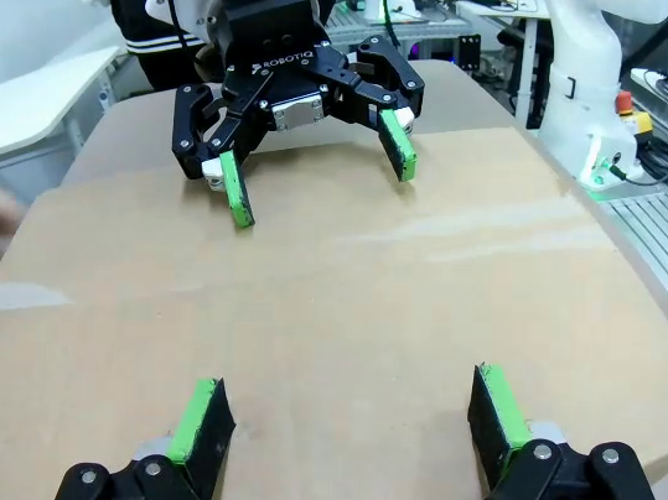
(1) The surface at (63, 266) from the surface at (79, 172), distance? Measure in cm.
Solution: Approx. 37.6 cm.
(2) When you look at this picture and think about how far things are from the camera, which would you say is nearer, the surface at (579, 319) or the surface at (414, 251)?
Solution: The surface at (579, 319).
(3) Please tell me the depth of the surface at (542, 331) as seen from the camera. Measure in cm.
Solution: Approx. 15.9 cm.
